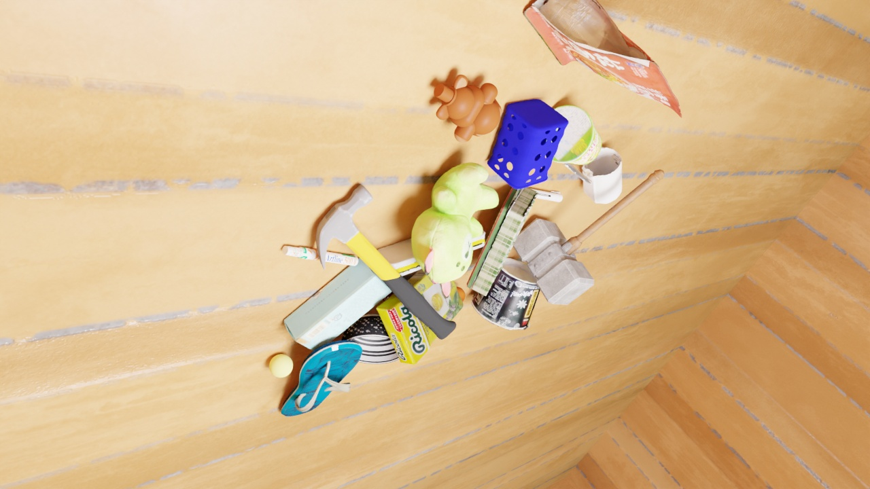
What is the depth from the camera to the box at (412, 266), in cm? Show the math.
Opposite edges: (391, 262), (485, 232)
Actual size across the view ≈ 16.9 cm
Size in the image = √((485 - 391)² + (262 - 232)²) = 99 px
Focal length ≈ 620 px
Distance = focal length × actual size / size in the image = 620 × 16.9 / 99 = 105.8 cm
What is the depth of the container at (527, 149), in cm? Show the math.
Opposite edges: (542, 100), (510, 185)
Actual size across the view ≈ 14.9 cm
Size in the image = √((542 - 510)² + (185 - 100)²) = 91 px
Distance = focal length × actual size / size in the image = 620 × 14.9 / 91 = 101.5 cm
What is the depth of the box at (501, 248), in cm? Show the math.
Opposite edges: (527, 187), (477, 293)
Actual size across the view ≈ 21.9 cm
Size in the image = √((527 - 477)² + (293 - 187)²) = 117 px
Distance = focal length × actual size / size in the image = 620 × 21.9 / 117 = 116.1 cm
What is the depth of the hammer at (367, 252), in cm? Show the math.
Opposite edges: (350, 193), (445, 338)
Actual size across the view ≈ 27.8 cm
Size in the image = √((445 - 350)² + (338 - 193)²) = 173 px
Distance = focal length × actual size / size in the image = 620 × 27.8 / 173 = 99.6 cm
